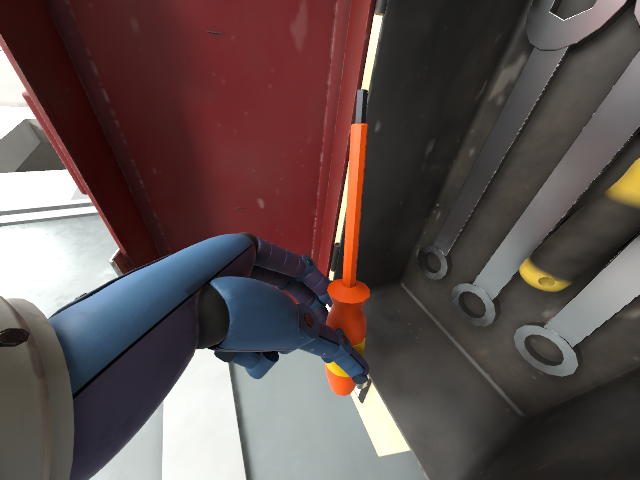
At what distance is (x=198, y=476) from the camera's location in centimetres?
64.3

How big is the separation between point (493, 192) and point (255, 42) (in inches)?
9.44

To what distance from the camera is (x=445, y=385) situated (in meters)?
0.242

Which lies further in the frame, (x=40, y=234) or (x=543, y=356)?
(x=40, y=234)

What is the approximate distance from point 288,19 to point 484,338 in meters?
0.347

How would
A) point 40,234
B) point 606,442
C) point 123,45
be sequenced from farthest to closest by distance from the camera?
point 40,234, point 123,45, point 606,442

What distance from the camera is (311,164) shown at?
0.244 metres

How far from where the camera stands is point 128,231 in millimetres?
219

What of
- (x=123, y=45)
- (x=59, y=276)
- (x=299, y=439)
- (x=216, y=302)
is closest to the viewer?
(x=216, y=302)

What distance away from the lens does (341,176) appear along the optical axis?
0.206m

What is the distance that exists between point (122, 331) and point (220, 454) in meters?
0.916

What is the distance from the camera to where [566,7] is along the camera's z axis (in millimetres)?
150

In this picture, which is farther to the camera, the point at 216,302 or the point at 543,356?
the point at 543,356

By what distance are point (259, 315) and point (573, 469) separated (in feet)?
0.549

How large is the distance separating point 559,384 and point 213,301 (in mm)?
284

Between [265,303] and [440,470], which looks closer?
[265,303]

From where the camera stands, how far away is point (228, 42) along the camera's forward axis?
174mm

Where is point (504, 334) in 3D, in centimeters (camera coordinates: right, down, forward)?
(18.3, 9.4, 22.5)

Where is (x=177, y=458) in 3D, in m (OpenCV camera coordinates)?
(-0.416, 0.638, 0.663)

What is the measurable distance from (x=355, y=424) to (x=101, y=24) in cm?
105.5

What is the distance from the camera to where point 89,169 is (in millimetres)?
175

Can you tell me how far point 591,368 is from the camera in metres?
0.172

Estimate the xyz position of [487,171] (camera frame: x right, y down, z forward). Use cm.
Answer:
(15.1, -6.2, 20.4)
